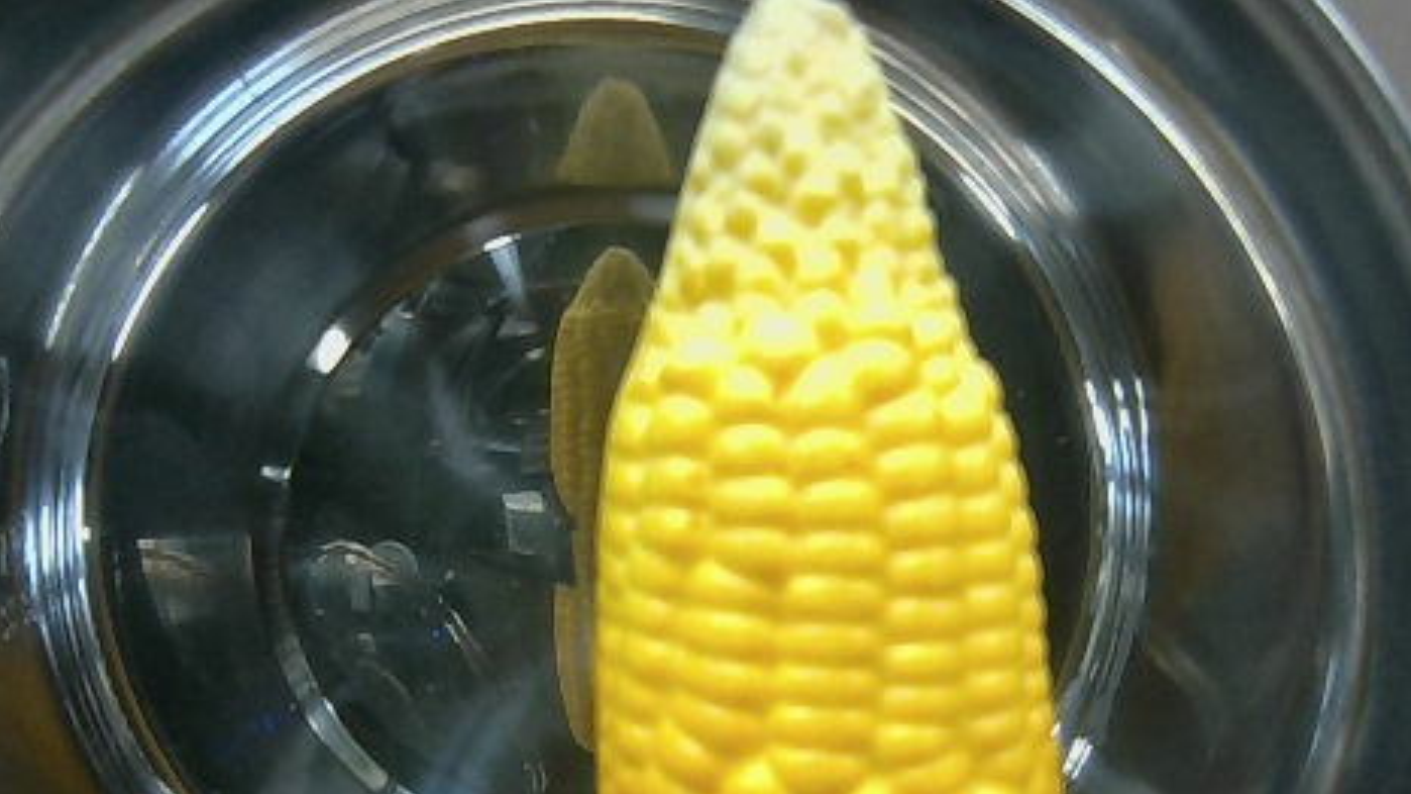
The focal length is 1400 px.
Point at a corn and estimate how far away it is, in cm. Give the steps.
Location: (831, 789)
Edges: (597, 660), (1042, 634)
Size in the image = sqrt((1042 - 597)**2 + (660 - 634)**2) = 446 px
True size ~ 3.9 cm
Depth = focal length * true size / size in the image = 1400 * 3.9 / 446 = 12.2 cm
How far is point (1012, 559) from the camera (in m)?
0.118
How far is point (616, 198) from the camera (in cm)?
26.2
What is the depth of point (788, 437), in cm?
11.1
